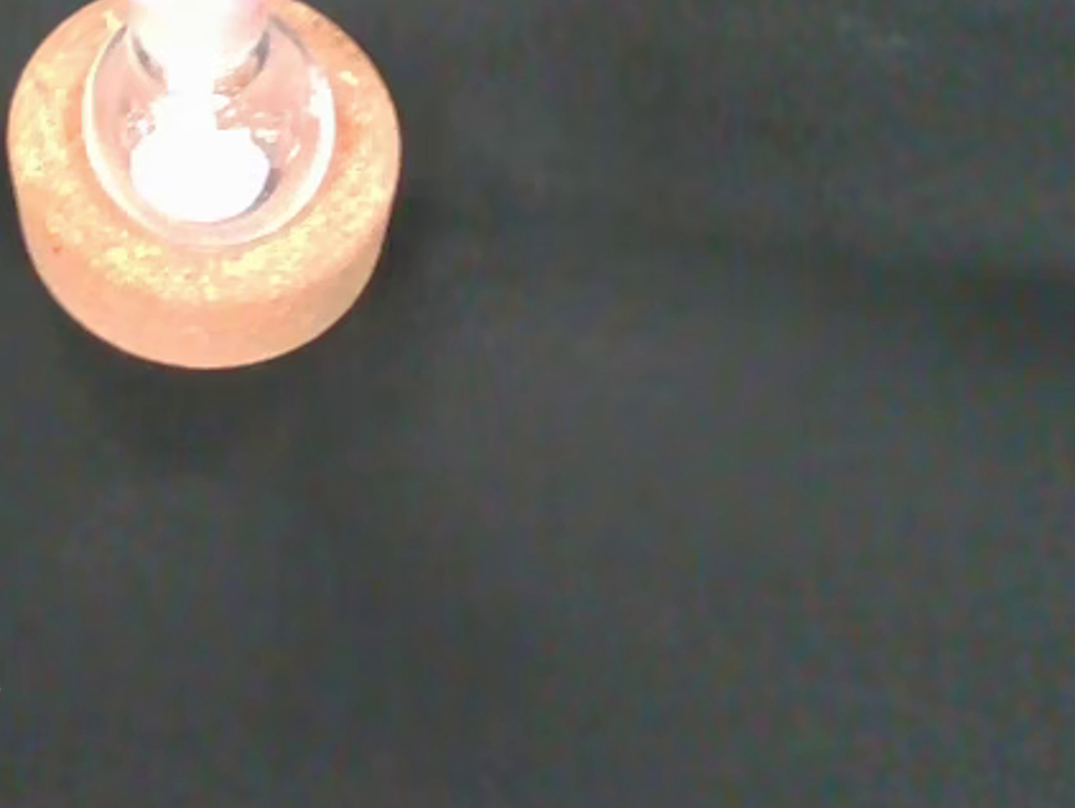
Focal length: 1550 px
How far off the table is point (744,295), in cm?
0.0
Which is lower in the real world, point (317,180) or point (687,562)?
point (687,562)
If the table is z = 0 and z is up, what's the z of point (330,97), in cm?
3.4
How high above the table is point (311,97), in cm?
3.6
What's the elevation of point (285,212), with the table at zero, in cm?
2.9
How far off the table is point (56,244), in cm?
2.5
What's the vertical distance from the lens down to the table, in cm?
29.9
